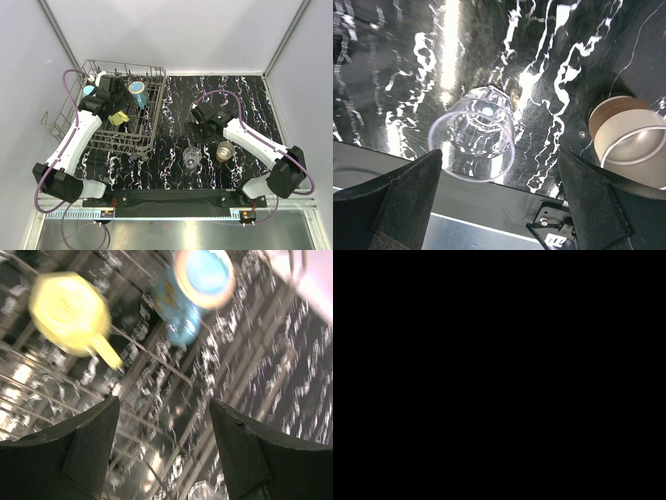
Q1. How far forward until the jaws are level with the light-blue mug at (x=199, y=281) (mm)?
A1. 166

Q2. How far off are the gripper fingertips from the yellow mug at (x=69, y=312) (mm)?
A2. 133

Q3. lateral delta fingertips to the light-blue mug at (x=199, y=281)
Report lengths in mm. Count left as positive.
A3. -41

